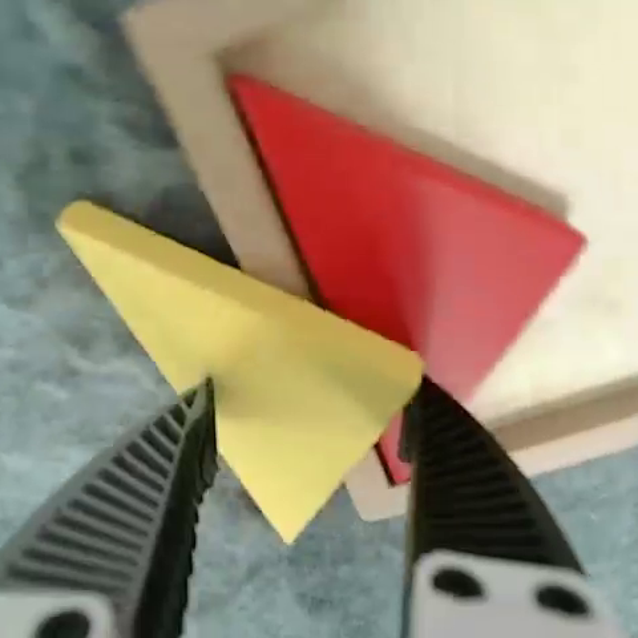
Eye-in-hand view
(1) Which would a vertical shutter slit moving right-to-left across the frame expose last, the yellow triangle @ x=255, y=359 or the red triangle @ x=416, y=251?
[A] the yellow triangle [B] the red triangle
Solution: A
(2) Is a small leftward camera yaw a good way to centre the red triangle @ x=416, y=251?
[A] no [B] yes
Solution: A
